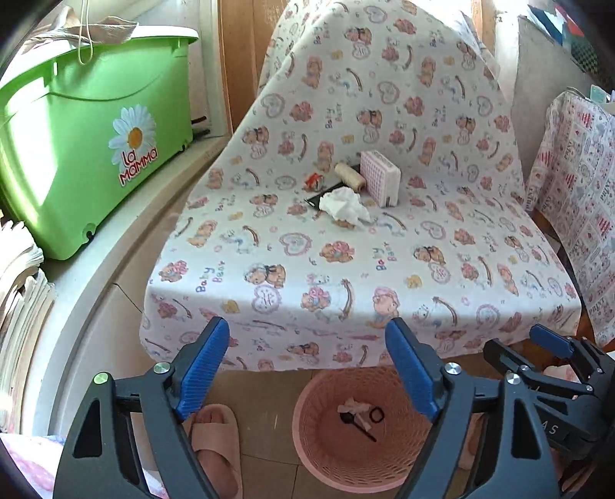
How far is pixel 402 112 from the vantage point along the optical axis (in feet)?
0.899

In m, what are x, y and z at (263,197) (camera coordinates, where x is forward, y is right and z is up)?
(0.303, -0.056, 0.077)

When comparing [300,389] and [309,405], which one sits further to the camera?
[300,389]

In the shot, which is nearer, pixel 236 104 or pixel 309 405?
pixel 309 405

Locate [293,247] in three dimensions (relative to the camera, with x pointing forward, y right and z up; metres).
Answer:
(0.235, -0.012, 0.008)

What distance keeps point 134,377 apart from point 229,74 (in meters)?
0.734

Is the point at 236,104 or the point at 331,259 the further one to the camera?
the point at 236,104

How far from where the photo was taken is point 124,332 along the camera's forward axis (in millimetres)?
232

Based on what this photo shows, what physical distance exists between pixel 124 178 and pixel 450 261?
1.456 ft

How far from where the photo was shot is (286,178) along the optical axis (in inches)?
13.20

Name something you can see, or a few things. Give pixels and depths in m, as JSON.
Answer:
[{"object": "crumpled tissue", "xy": [344, 205], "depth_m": 0.242}]

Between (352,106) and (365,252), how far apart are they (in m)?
0.212

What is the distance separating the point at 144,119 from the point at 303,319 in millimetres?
375

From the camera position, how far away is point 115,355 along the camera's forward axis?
20.8cm

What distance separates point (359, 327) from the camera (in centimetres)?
18.7

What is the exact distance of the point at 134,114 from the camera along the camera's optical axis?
23.3 centimetres

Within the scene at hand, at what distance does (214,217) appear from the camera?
0.277 meters

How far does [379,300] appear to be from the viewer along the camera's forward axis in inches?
7.37
